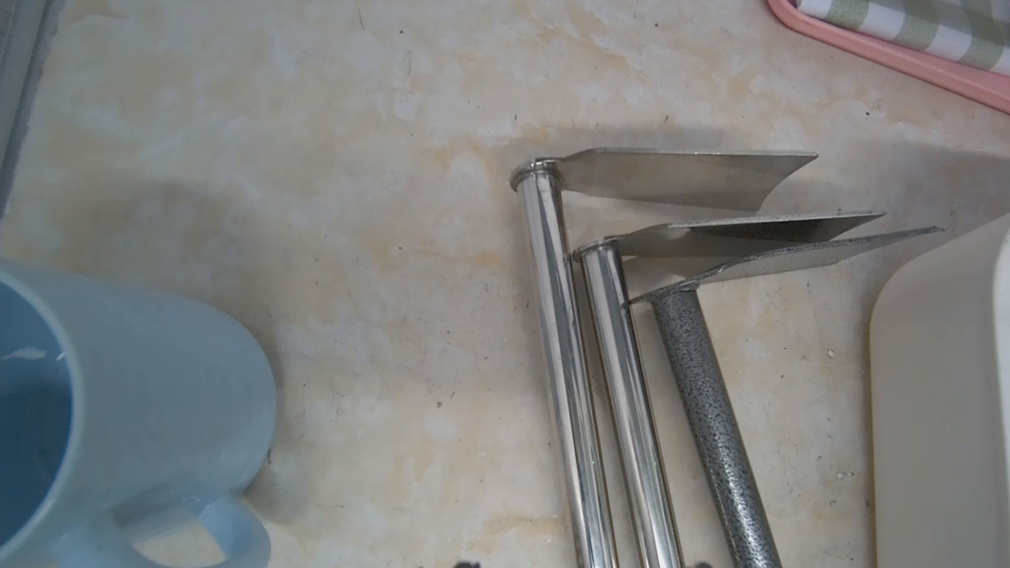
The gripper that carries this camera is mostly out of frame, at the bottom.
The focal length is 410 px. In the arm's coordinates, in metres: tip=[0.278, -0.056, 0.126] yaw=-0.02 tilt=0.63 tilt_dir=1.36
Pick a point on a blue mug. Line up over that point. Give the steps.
Blue mug: pixel (125, 430)
Where the gripper would land: (535, 475)
Error right in the image ≈ -0.130 m
Error up in the image ≈ 0.027 m
Image right, in the arm's axes = (cos(yaw), sin(yaw)) = (cos(-0.02), sin(-0.02)) = (1.000, -0.020)
Image up, in the arm's axes = (-sin(yaw), cos(yaw)) = (0.020, 1.000)
Move = error right * image right + error up * image up = -0.130 * (1.000, -0.020) + 0.027 * (0.020, 1.000) = (-0.129, 0.030) m
Target = tip + move = (0.278, -0.056) + (-0.129, 0.030) = (0.149, -0.026) m
Length of the move = sqrt((-0.129)^2 + 0.030^2) = 0.132 m
Lined up already (within 0.02 m)? 0.132 >= 0.02, so no
